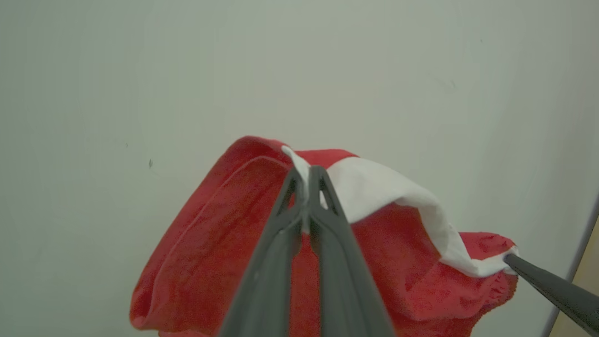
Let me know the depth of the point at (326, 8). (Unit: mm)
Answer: 342
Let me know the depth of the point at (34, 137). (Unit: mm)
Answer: 247
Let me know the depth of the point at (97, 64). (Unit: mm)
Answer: 258
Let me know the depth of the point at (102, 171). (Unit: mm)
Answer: 279
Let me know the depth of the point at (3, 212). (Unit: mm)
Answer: 246
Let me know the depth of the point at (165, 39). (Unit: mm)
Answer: 280
